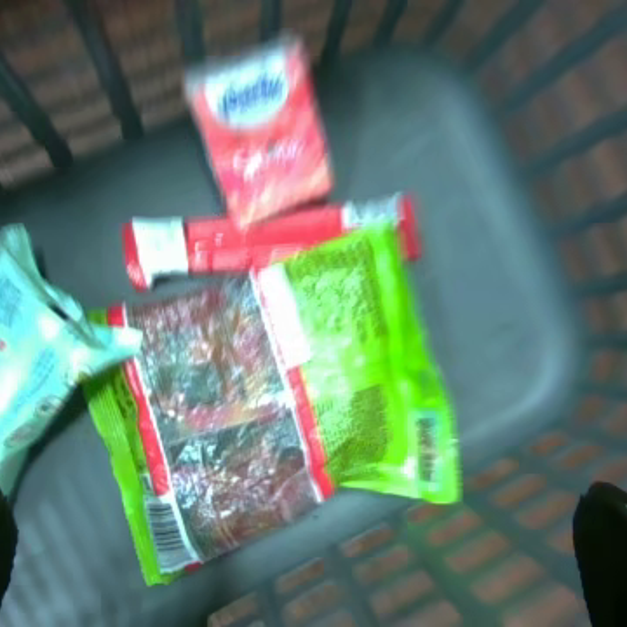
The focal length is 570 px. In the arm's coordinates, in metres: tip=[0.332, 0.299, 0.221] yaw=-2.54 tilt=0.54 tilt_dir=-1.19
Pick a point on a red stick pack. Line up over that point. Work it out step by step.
Red stick pack: pixel (169, 244)
Going straight down, the gripper lands at: (247, 411)
Gap right in the picture ≈ -0.039 m
Gap up in the picture ≈ 0.081 m
Picture right, in the arm's axes = (cos(yaw), sin(yaw)) = (cos(-2.54), sin(-2.54)) = (-0.824, -0.566)
Picture up, in the arm's axes = (-sin(yaw), cos(yaw)) = (0.566, -0.824)
Move = gap right × picture right + gap up × picture up = -0.039 × (-0.824, -0.566) + 0.081 × (0.566, -0.824) = (0.078, -0.045) m
New position = tip + move = (0.332, 0.299) + (0.078, -0.045) = (0.410, 0.254) m
Length of the move = √(0.078² + (-0.045)²) = 0.090 m
Lined up already (within 0.02 m)? 0.090 ≥ 0.02, so no
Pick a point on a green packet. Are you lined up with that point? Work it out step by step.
Green packet: pixel (274, 406)
Going straight down, the gripper lands at: (247, 411)
Gap right in the picture ≈ 0.013 m
Gap up in the picture ≈ 0.002 m
Picture right, in the arm's axes = (cos(yaw), sin(yaw)) = (cos(-2.54), sin(-2.54)) = (-0.824, -0.566)
Picture up, in the arm's axes = (-sin(yaw), cos(yaw)) = (0.566, -0.824)
Move = gap right × picture right + gap up × picture up = 0.013 × (-0.824, -0.566) + 0.002 × (0.566, -0.824) = (-0.010, -0.009) m
New position = tip + move = (0.332, 0.299) + (-0.010, -0.009) = (0.322, 0.290) m
Length of the move = √((-0.010)² + (-0.009)²) = 0.013 m
Lined up (within 0.02 m)? 0.013 < 0.02, so yes
